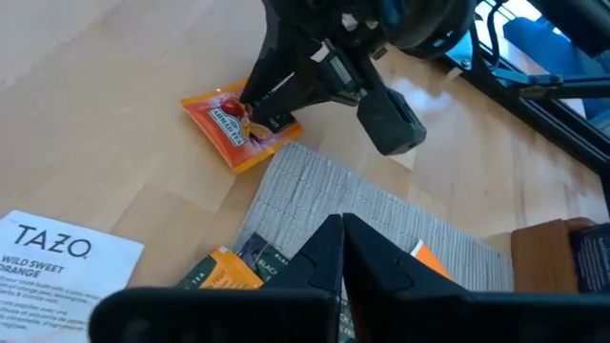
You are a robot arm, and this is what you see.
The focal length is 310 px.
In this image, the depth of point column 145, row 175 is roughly 19.1 centimetres.
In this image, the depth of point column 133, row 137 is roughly 19.7 centimetres.
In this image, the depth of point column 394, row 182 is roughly 27.7 centimetres.
